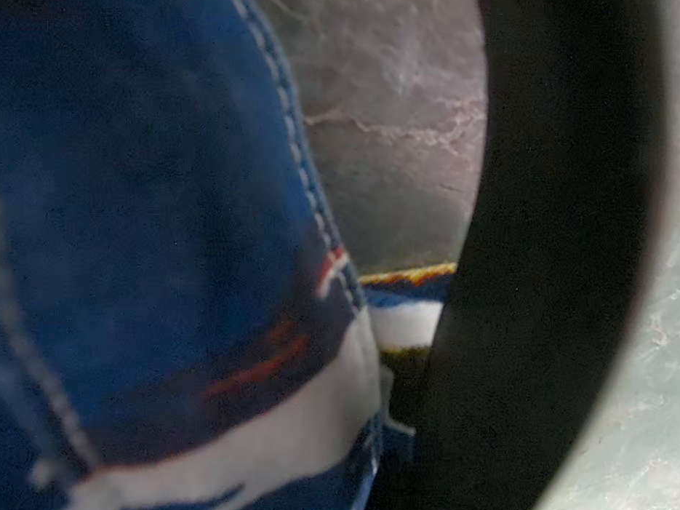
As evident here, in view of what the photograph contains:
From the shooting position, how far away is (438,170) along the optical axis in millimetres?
92

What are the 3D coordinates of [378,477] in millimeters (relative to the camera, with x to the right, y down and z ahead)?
(7, 33, 81)

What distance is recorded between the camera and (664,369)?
0.551 ft

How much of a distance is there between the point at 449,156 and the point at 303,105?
0.097 ft

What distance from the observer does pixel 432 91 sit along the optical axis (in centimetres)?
8.2

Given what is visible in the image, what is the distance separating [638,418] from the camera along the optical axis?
7.26 inches

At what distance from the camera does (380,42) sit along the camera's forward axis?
7.5 centimetres

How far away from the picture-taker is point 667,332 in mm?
154

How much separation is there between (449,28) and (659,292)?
0.112 metres

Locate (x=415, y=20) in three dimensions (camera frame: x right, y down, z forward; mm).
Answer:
(12, -35, 74)

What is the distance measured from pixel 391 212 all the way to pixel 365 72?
0.027 meters

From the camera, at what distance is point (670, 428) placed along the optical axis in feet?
0.657

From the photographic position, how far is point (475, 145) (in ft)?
0.298

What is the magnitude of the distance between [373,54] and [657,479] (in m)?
0.255

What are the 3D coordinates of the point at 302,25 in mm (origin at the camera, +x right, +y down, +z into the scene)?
(-5, -32, 71)

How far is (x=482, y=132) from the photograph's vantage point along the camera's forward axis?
8.9 cm
